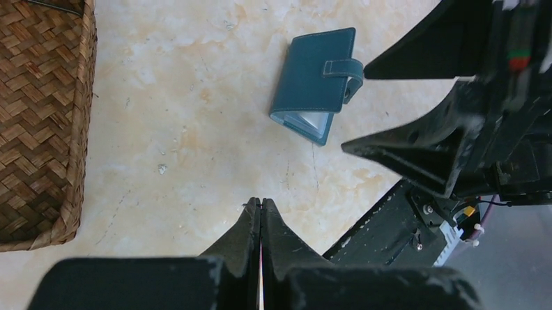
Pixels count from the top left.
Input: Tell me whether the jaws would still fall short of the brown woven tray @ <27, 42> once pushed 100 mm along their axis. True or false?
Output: true
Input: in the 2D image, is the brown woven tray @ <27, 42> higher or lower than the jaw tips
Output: higher
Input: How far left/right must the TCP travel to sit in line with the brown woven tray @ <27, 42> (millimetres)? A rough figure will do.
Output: left by 181 mm
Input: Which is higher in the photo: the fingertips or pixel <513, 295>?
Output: the fingertips
